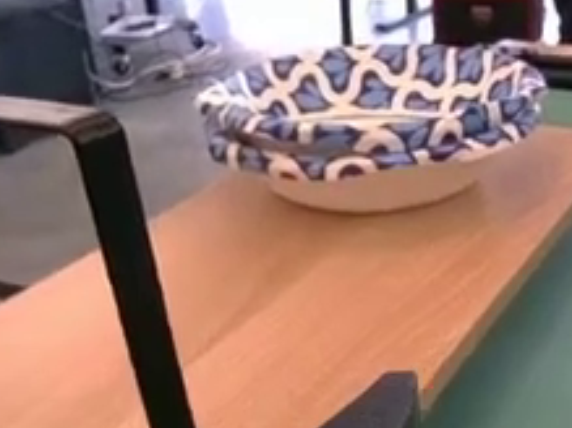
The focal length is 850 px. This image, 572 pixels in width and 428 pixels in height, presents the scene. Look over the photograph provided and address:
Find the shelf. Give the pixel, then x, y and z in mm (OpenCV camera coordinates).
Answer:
(225, 348), at (-23, 54, 347)

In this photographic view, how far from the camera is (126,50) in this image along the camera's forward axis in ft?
12.718

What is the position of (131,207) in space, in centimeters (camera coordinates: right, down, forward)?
(-2.7, -0.1, 16.2)

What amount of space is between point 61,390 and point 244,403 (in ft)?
0.240

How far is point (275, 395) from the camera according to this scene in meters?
0.312

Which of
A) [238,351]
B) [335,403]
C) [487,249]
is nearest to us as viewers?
[335,403]

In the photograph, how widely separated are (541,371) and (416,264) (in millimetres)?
77

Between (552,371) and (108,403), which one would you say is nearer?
(108,403)

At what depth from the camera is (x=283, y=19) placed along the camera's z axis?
4442 millimetres

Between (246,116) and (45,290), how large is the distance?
12.8cm

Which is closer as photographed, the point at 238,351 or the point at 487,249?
the point at 238,351

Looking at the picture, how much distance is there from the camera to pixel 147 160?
3142mm

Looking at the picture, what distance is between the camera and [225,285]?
39.5cm

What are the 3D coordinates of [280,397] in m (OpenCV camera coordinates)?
(-0.001, 0.067, 0.310)

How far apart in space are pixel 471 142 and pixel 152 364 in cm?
24.4

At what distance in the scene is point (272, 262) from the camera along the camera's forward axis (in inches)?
16.20

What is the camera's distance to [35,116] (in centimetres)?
16.3

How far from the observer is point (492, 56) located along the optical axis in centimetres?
51.5
